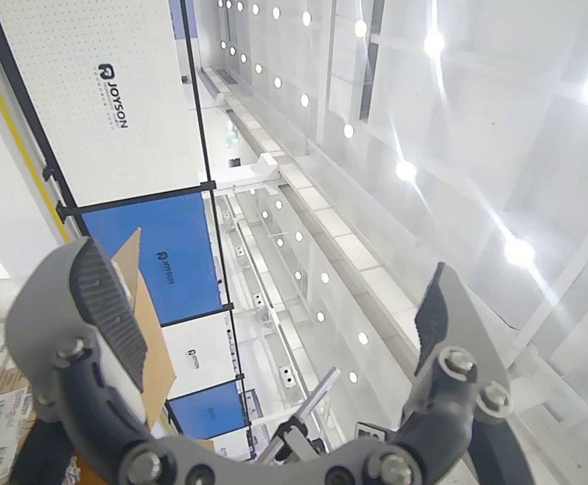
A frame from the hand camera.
<question>Check whether the distance from the camera to point (317,207) is below 13 m. (Y/N)</question>
<answer>Y</answer>
<question>Please report the distance between the lens and point (125,84). (Unit: metres) Reply in plain English.</question>
<answer>Around 2.04 m.</answer>
<question>Estimate the distance from the camera to point (364,99). (Unit: metres) Reply in plain English.</question>
<answer>It's about 6.43 m away.</answer>
<question>What depth does the camera see point (484,106) at? (Unit: metres) Reply in plain English.</question>
<answer>4.51 m from the camera.</answer>
